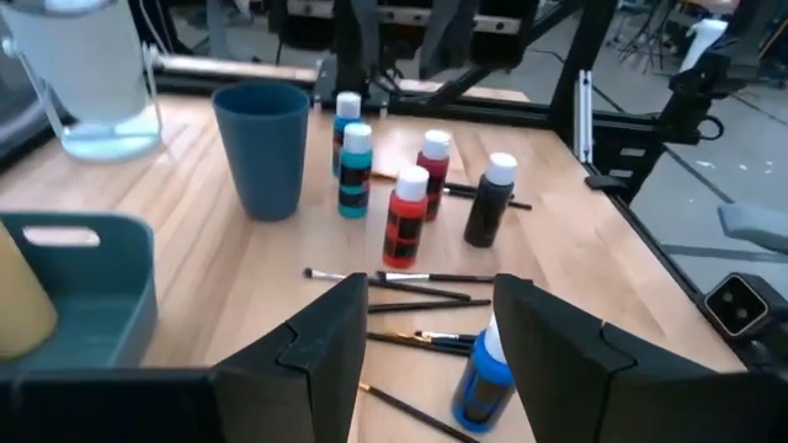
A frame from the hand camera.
Horizontally in the camera view, the space between the black bottle near column 489, row 201 and the dark blue cup lies on which side of the black bottle near column 489, row 201, left or right? -> left
With y measured upward from the image's bottom edge, which of the blue bottle near column 484, row 368 or the red bottle near column 404, row 220 comes first when sorting by y ascending? -> the blue bottle
Would it be wrong to say the dark blue cup is in the right half of the picture? -> yes
To slide the teal tray near column 91, row 295 toward the centre of the photo, which side of it should I push, left or right? -> left
